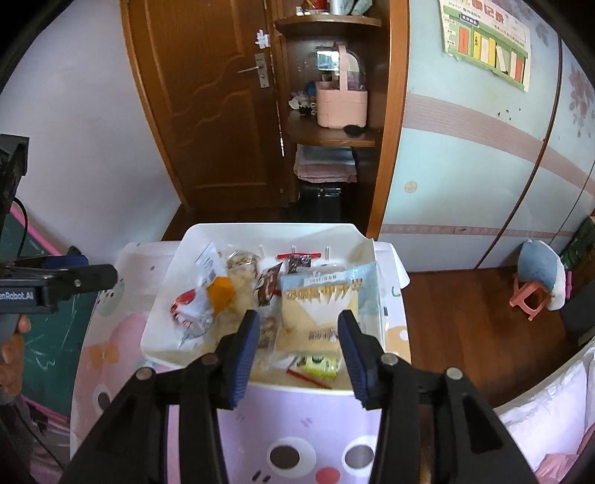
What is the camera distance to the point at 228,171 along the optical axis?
1340 millimetres

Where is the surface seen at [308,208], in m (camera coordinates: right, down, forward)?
(0.055, -0.237, 1.108)

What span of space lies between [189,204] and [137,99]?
2.981 feet

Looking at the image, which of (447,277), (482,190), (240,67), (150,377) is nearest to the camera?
(150,377)

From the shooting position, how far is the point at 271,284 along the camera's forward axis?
1.144 feet

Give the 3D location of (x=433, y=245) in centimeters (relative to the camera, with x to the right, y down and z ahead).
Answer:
(65.4, -5.4, 95.5)

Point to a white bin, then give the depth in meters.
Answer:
(268, 235), 0.377 meters

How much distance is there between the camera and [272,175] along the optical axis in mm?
1346

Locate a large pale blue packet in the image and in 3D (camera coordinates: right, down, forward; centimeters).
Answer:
(324,302), at (3.4, 5.8, 28.5)

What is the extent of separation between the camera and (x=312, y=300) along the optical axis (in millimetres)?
294

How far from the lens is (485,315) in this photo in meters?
0.94

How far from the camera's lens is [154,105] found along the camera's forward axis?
0.96 meters

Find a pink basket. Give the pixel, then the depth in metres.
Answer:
(342, 104), 0.636 metres

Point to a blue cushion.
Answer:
(537, 262)

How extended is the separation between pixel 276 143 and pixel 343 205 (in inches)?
20.71

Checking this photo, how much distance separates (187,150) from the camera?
1226 millimetres

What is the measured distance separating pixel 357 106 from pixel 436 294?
0.99 m

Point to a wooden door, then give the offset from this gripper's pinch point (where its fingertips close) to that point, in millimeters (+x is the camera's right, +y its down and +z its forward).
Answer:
[208, 112], offset (-498, -842, 888)

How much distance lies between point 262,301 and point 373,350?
0.888 ft

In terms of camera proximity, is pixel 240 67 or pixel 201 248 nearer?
pixel 201 248

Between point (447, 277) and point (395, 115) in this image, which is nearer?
point (395, 115)

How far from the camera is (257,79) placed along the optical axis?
865mm
